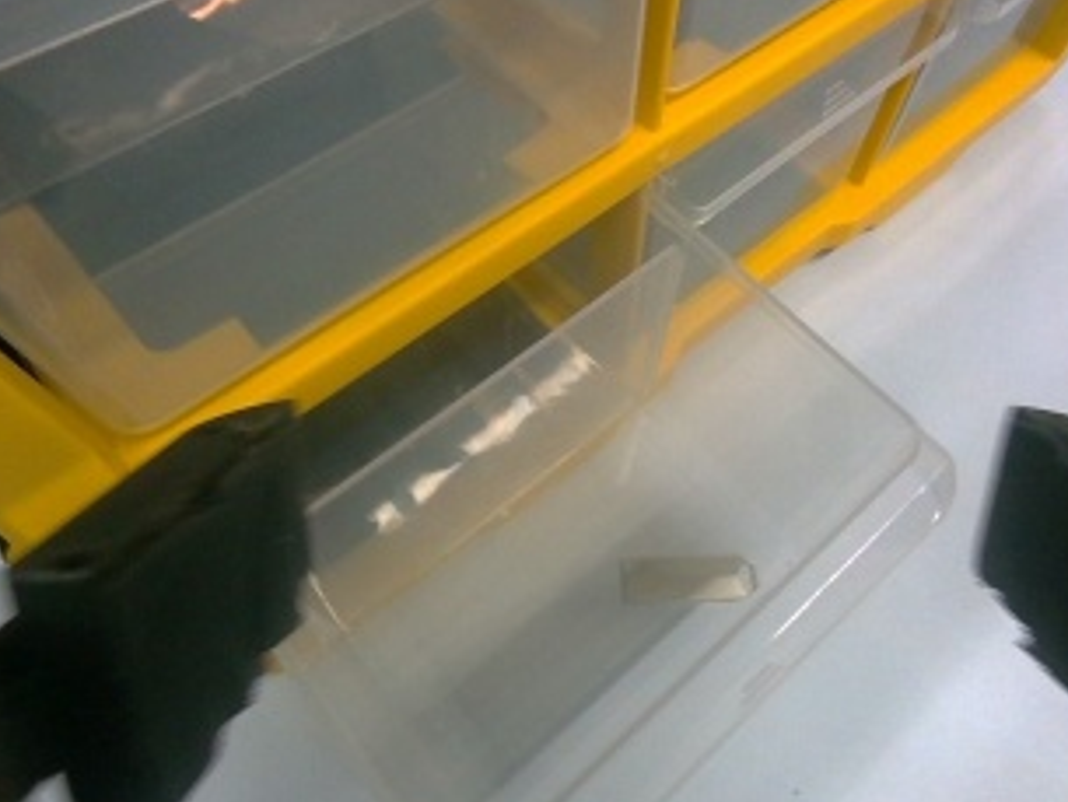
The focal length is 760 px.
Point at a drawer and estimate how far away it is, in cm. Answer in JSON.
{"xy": [614, 537], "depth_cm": 24.2}
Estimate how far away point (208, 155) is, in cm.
9.4
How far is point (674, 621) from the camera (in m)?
0.231
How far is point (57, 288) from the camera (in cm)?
9.3
